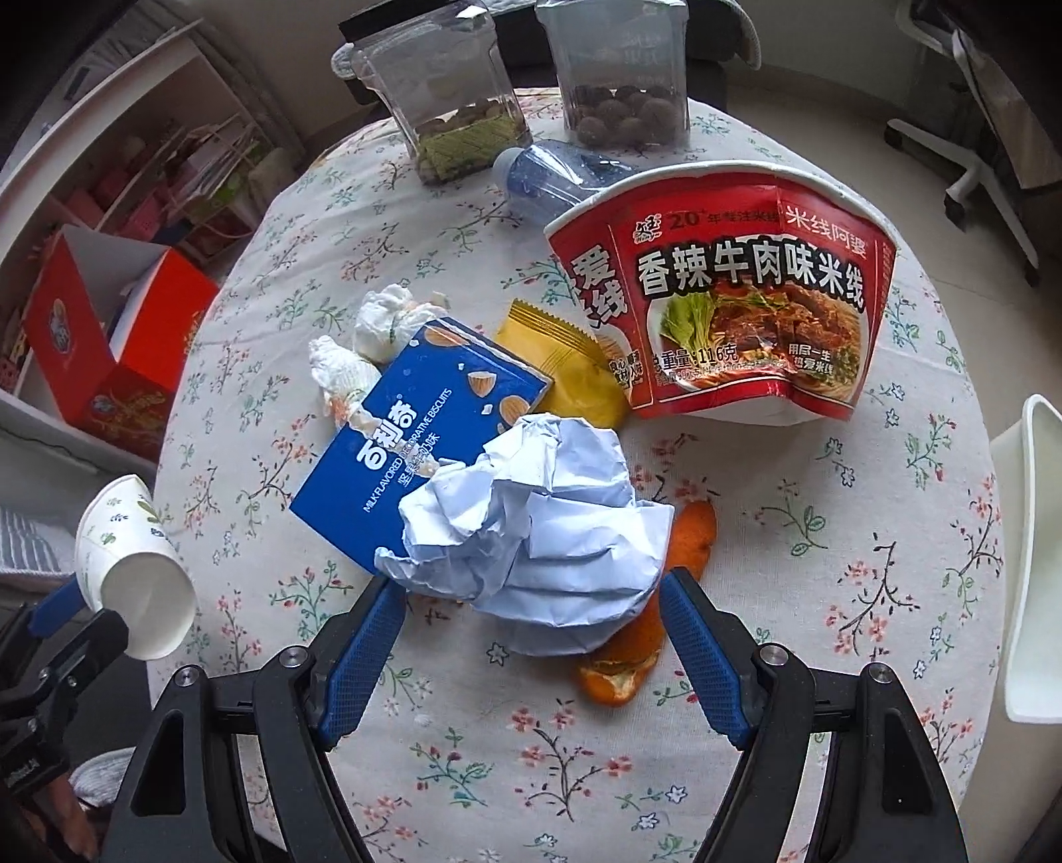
the yellow wrapper at pixel x=565, y=372 camera distance: 17.8 centimetres.
3D distance between the crushed plastic bottle at pixel x=551, y=176 and the crumpled pale blue paper ball at pixel x=531, y=532: 18.1 centimetres.
estimated depth of the crushed plastic bottle at pixel x=551, y=176: 17.6 centimetres.
more distant of the crumpled pale blue paper ball at pixel x=531, y=532 / the blue biscuit box at pixel x=419, y=425: The blue biscuit box.
the red noodle bowl at pixel x=731, y=299 distance from viewpoint: 11.1 centimetres.
